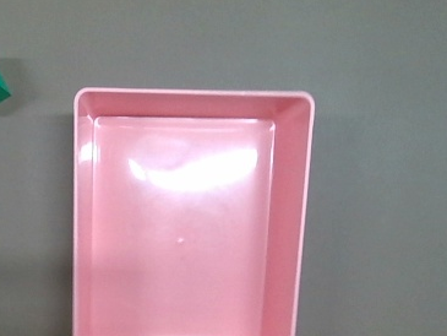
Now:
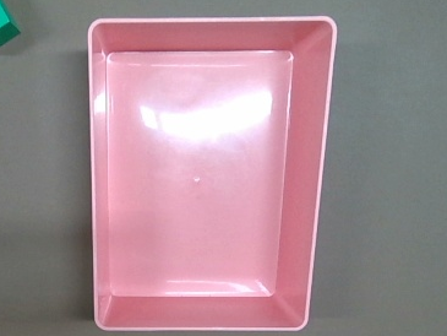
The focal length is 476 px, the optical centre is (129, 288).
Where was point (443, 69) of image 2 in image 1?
[418, 142]
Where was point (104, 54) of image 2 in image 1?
[91, 118]
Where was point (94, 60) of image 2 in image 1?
[80, 122]
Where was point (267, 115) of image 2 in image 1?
[250, 181]
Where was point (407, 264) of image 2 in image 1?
[389, 328]
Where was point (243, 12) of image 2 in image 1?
[226, 84]
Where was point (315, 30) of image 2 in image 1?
[294, 103]
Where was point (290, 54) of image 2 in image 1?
[272, 123]
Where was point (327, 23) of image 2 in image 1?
[305, 99]
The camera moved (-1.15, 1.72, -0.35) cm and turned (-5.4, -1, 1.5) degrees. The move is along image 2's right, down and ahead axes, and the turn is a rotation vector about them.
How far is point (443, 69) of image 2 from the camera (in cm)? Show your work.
In image 1: (418, 142)
Lens distortion: too large to triangulate
Estimated depth ≈ 54.5 cm
